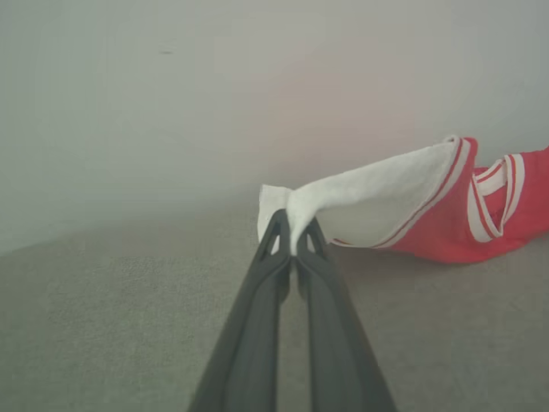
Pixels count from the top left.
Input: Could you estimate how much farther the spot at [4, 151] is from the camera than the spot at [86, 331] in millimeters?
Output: about 191 mm
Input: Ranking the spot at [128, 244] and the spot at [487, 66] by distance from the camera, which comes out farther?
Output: the spot at [487, 66]
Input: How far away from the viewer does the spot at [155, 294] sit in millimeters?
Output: about 282 mm
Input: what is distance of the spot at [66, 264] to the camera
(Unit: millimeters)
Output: about 344 mm
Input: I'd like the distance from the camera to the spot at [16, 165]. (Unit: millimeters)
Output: about 462 mm
